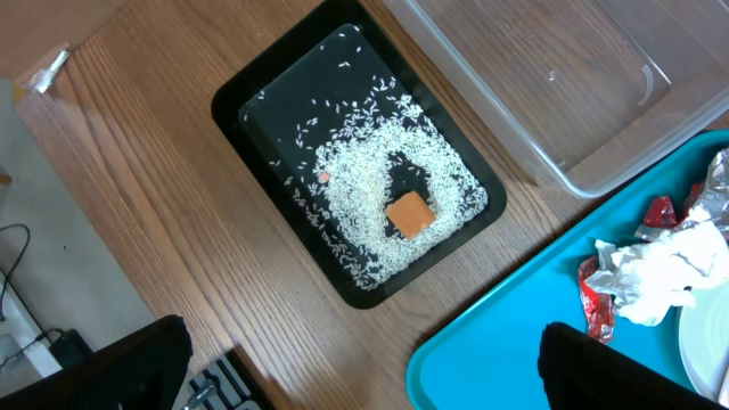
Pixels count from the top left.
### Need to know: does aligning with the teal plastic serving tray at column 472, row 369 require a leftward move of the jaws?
no

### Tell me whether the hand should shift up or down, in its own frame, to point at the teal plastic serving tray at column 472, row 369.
down

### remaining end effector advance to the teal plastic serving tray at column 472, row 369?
0.197 metres

